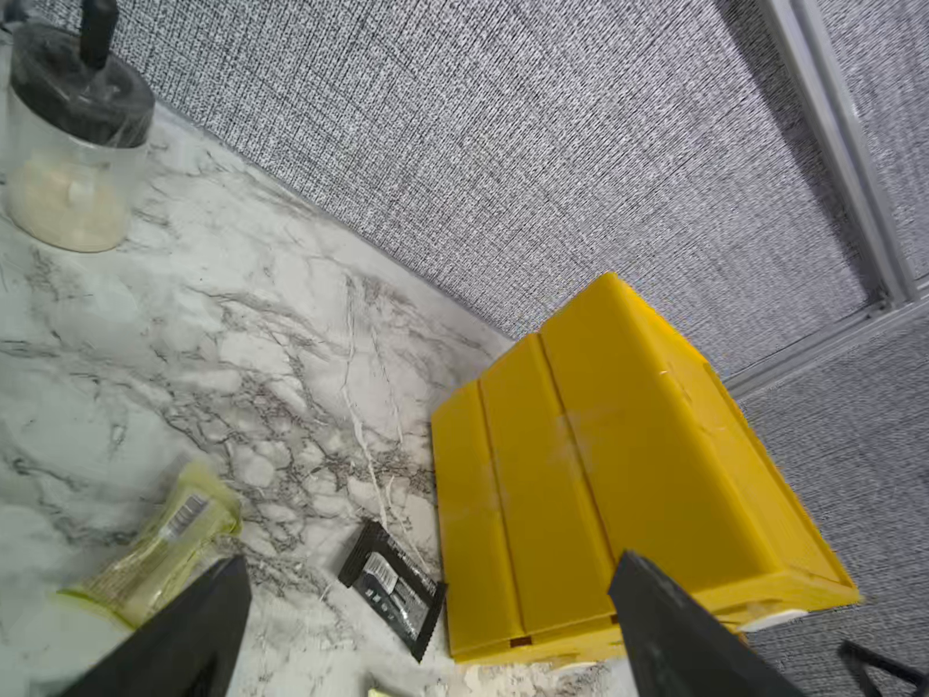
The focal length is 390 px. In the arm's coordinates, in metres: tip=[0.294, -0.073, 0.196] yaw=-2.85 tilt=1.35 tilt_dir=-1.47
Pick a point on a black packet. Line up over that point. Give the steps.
Black packet: pixel (396, 586)
Where the gripper would land: (191, 687)
Error right in the picture ~ 0.107 m
Error up in the picture ~ 0.059 m
Picture right, in the arm's axes = (cos(yaw), sin(yaw)) = (cos(-2.85), sin(-2.85)) = (-0.958, -0.287)
Picture up, in the arm's axes = (-sin(yaw), cos(yaw)) = (0.287, -0.958)
Move = error right * picture right + error up * picture up = 0.107 * (-0.958, -0.287) + 0.059 * (0.287, -0.958) = (-0.086, -0.087) m
Goal = tip + move = (0.294, -0.073) + (-0.086, -0.087) = (0.208, -0.160) m
Length of the move = sqrt((-0.086)**2 + (-0.087)**2) = 0.122 m
Already lined up (within 0.02 m)? 0.122 >= 0.02, so no
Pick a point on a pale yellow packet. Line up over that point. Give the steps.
Pale yellow packet: pixel (144, 579)
Where the gripper would land: (191, 687)
Error right in the picture ~ -0.042 m
Error up in the picture ~ 0.034 m
Picture right, in the arm's axes = (cos(yaw), sin(yaw)) = (cos(-2.85), sin(-2.85)) = (-0.958, -0.287)
Picture up, in the arm's axes = (-sin(yaw), cos(yaw)) = (0.287, -0.958)
Move = error right * picture right + error up * picture up = -0.042 * (-0.958, -0.287) + 0.034 * (0.287, -0.958) = (0.050, -0.021) m
Goal = tip + move = (0.294, -0.073) + (0.050, -0.021) = (0.344, -0.094) m
Length of the move = sqrt(0.050**2 + (-0.021)**2) = 0.054 m
Already lined up (within 0.02 m)? 0.054 >= 0.02, so no
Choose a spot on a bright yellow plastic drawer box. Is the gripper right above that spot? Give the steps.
Bright yellow plastic drawer box: pixel (597, 448)
Where the gripper would land: (191, 687)
Error right in the picture ~ 0.158 m
Error up in the picture ~ 0.108 m
Picture right, in the arm's axes = (cos(yaw), sin(yaw)) = (cos(-2.85), sin(-2.85)) = (-0.958, -0.287)
Picture up, in the arm's axes = (-sin(yaw), cos(yaw)) = (0.287, -0.958)
Move = error right * picture right + error up * picture up = 0.158 * (-0.958, -0.287) + 0.108 * (0.287, -0.958) = (-0.120, -0.149) m
Goal = tip + move = (0.294, -0.073) + (-0.120, -0.149) = (0.174, -0.222) m
Length of the move = sqrt((-0.120)**2 + (-0.149)**2) = 0.191 m
Lined up (within 0.02 m)? 0.191 >= 0.02, so no
